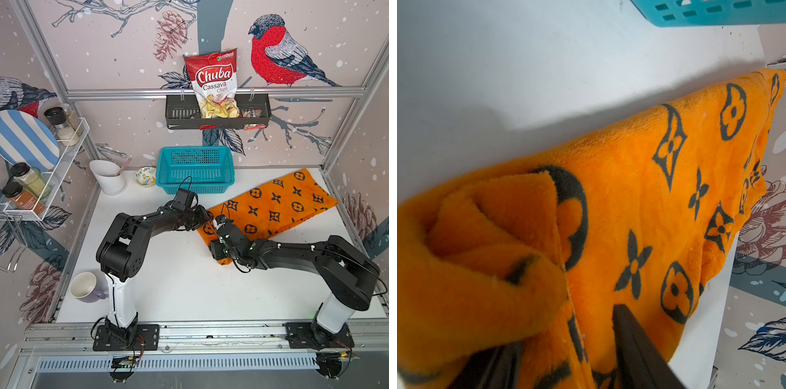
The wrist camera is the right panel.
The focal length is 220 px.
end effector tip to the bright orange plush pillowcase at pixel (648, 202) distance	10 cm
